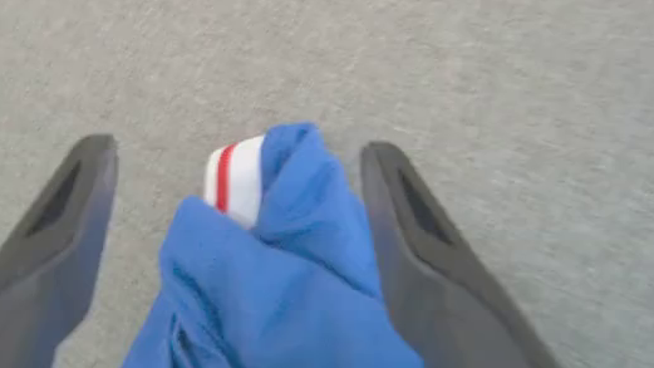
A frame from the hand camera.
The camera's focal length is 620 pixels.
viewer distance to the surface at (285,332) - 0.17 metres
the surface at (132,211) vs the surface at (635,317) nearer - the surface at (635,317)
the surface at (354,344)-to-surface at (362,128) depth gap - 0.05 metres
